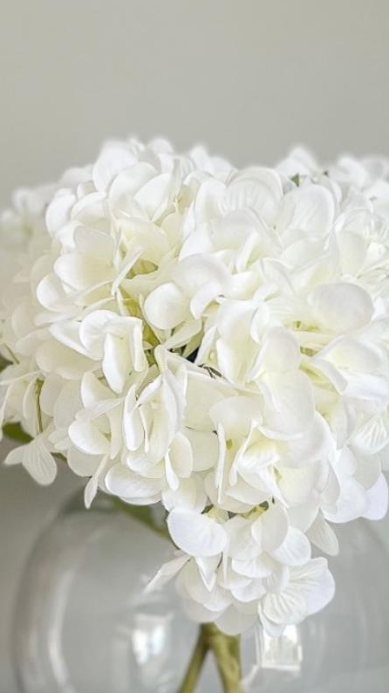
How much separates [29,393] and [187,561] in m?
0.12

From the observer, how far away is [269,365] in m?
0.60

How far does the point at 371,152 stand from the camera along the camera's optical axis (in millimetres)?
1072

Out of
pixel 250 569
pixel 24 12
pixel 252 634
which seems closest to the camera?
pixel 250 569

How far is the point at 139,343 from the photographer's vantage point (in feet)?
2.03

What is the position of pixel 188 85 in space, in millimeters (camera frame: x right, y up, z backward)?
(-5, 201, -1058)

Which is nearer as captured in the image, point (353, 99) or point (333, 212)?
point (333, 212)

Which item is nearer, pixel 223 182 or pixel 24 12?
pixel 223 182

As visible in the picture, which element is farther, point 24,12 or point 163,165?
point 24,12

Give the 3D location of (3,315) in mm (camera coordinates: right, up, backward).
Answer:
(-99, 16, -698)

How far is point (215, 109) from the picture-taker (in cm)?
106

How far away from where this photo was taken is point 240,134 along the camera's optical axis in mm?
1061

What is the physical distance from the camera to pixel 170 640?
2.65 ft

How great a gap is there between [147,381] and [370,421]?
0.35ft

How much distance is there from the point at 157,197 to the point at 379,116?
18.2 inches

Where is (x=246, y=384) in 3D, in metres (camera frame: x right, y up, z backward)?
(0.02, -0.02, -0.60)

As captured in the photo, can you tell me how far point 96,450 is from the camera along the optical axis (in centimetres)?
61

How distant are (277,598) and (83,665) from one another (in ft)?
0.75

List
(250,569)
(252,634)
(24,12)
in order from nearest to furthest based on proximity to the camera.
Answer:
(250,569) < (252,634) < (24,12)

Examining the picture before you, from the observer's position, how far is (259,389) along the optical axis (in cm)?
60

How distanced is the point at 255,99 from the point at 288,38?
5 cm

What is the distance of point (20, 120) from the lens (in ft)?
3.45

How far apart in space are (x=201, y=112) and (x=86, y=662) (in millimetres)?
455
